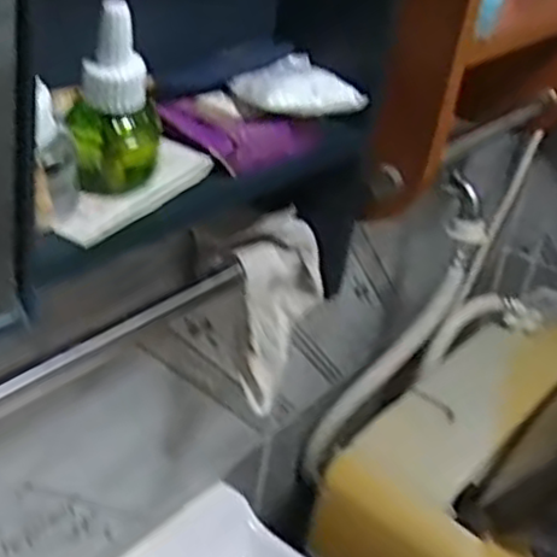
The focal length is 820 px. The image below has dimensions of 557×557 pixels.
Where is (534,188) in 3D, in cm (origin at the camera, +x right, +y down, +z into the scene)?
(35.4, -12.7, 116.9)

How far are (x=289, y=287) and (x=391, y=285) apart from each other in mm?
364

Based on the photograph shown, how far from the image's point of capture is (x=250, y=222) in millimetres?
556

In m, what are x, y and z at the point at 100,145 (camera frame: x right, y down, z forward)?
(-0.085, -0.064, 0.383)

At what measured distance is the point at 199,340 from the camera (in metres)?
0.652

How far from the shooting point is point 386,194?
549 mm

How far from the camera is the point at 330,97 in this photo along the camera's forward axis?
0.450 meters

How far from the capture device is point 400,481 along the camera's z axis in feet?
2.861

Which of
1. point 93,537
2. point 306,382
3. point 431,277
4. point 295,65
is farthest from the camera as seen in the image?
point 431,277

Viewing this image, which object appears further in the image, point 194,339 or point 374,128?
point 194,339

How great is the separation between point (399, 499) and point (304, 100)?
0.428 meters

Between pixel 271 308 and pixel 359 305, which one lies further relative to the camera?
pixel 359 305

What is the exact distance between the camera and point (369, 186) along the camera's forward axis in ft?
1.793

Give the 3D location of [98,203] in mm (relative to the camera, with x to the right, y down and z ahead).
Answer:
(-83, -35, 369)

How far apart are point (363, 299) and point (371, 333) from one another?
0.218 ft

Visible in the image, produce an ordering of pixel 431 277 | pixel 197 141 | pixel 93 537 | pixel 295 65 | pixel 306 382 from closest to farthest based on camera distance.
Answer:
pixel 197 141 → pixel 295 65 → pixel 93 537 → pixel 306 382 → pixel 431 277

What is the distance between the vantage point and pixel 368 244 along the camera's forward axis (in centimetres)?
85.0

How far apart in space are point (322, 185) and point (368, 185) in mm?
30

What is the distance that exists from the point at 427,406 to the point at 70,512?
1.340 feet

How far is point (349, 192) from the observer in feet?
1.803

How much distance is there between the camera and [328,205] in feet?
1.817

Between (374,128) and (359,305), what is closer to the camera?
(374,128)

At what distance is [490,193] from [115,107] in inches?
34.30
